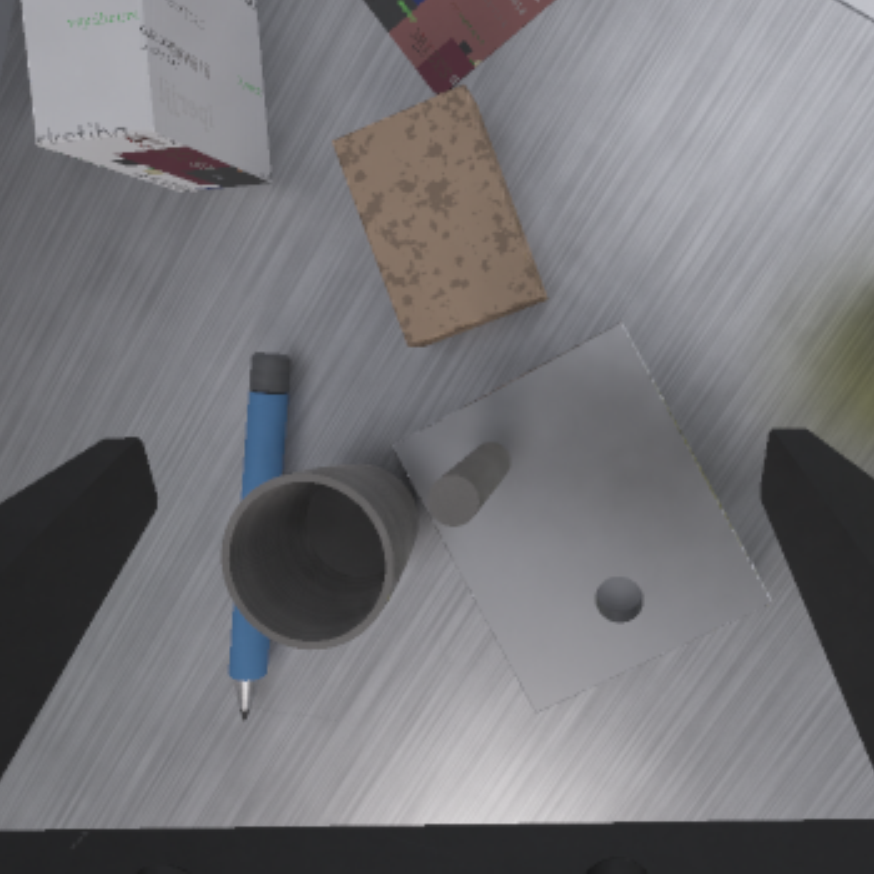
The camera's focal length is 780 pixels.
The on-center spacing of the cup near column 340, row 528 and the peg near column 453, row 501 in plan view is 5.2 cm.
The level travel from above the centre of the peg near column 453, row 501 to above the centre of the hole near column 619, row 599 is 5.7 cm.
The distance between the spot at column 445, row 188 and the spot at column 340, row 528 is 11.5 cm.
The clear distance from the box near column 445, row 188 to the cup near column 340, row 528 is 4.0 cm.
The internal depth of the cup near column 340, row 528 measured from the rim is 4.4 cm.
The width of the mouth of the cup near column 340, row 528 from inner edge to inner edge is 4.5 cm.
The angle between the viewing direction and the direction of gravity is 15°.
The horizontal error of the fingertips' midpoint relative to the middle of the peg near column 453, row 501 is 2.1 cm.
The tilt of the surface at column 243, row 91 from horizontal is 90°.
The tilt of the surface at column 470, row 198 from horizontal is 0°.
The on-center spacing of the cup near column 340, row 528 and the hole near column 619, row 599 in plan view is 8.7 cm.
